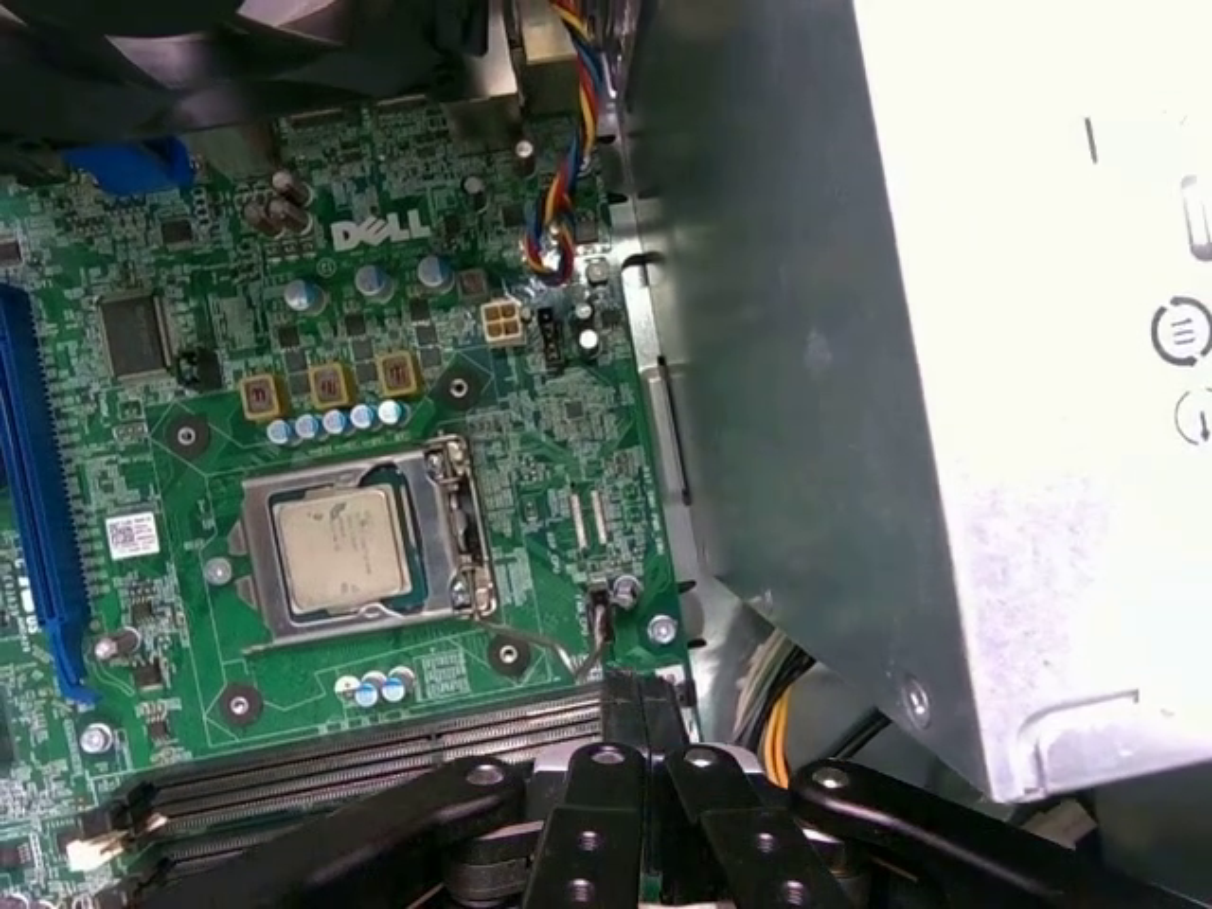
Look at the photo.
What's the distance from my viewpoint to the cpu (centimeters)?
about 19.9 cm
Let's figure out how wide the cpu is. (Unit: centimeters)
about 3.3 cm
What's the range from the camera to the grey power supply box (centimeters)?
about 6.9 cm
